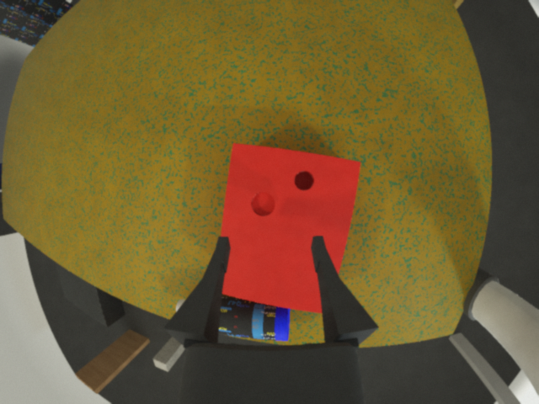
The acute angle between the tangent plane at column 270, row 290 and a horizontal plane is 0 degrees.
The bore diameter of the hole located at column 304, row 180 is 2 centimetres.
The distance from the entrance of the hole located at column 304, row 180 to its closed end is 2 centimetres.
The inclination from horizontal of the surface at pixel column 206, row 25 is 0 degrees.
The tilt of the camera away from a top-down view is 10 degrees.
